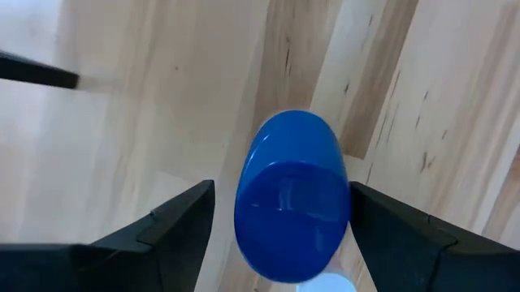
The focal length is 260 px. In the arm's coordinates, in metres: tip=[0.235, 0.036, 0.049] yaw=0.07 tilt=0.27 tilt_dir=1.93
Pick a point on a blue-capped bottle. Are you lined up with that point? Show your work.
Blue-capped bottle: pixel (293, 206)
Where the gripper would land: (286, 193)
Offset right in the picture ≈ 0.002 m
Offset up in the picture ≈ 0.002 m
Picture right, in the arm's axes = (cos(yaw), sin(yaw)) = (cos(0.07), sin(0.07)) = (0.998, 0.070)
Picture up, in the arm's axes = (-sin(yaw), cos(yaw)) = (-0.070, 0.998)
Move = offset right * picture right + offset up * picture up = 0.002 * (0.998, 0.070) + 0.002 * (-0.070, 0.998) = (0.002, 0.002) m
Goal = tip + move = (0.235, 0.036) + (0.002, 0.002) = (0.237, 0.038) m
Length of the move = sqrt(0.002^2 + 0.002^2) = 0.003 m
Lined up (within 0.02 m)? 0.003 < 0.02, so yes
